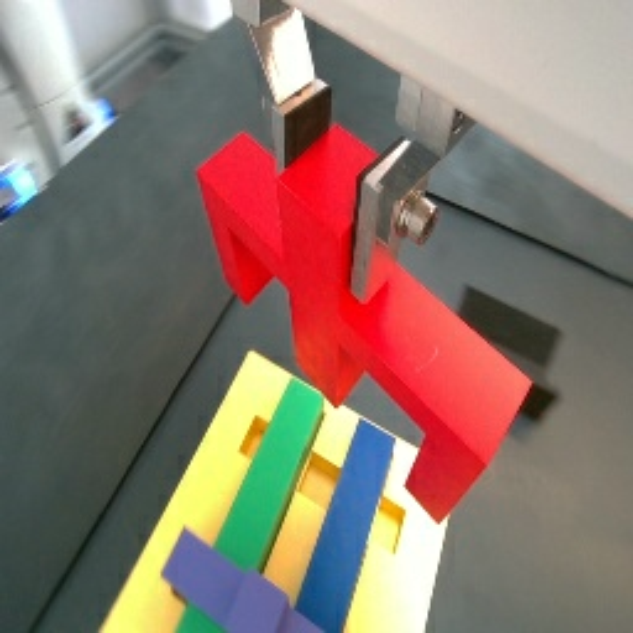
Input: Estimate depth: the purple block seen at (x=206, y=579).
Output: around 282 millimeters
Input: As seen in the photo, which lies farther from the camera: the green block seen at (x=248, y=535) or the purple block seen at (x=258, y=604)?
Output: the green block
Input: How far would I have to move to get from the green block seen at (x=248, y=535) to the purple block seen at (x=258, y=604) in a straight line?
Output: around 67 millimeters
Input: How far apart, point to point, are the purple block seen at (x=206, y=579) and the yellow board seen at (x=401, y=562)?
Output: around 162 millimeters
